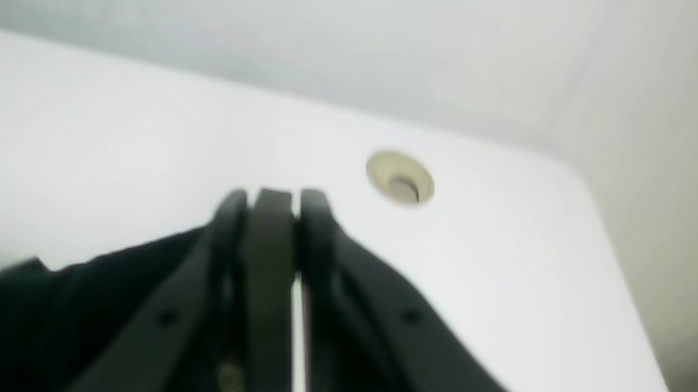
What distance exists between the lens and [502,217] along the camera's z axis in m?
0.561

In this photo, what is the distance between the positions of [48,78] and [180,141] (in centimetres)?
11.9

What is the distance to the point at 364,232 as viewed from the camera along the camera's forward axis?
1.584 feet

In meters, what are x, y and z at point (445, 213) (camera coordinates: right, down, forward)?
(0.085, 0.017, 0.536)

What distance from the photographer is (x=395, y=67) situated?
622 millimetres

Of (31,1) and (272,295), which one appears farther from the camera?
(31,1)

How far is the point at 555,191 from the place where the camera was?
62.0 cm

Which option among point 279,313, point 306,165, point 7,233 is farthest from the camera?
point 306,165

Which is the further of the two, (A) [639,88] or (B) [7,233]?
(A) [639,88]

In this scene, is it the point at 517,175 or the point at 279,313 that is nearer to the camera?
the point at 279,313

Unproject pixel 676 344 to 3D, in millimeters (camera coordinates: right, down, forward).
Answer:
(608, 282, 1130)

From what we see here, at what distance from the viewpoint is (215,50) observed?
0.577m

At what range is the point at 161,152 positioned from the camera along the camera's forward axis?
1.506ft

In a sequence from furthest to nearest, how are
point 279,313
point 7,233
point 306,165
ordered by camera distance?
point 306,165 > point 7,233 > point 279,313

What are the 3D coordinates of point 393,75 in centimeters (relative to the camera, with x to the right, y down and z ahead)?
(4.3, -12.2, 62.8)

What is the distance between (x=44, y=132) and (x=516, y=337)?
0.399 metres

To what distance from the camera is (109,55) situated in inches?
20.10

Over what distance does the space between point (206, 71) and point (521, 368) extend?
39.9cm

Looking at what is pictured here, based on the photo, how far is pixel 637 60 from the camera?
65.5 centimetres

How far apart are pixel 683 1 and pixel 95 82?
0.551 metres

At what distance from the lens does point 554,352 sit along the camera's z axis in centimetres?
47.5

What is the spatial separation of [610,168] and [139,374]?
781 mm

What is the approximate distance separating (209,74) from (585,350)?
1.406 ft
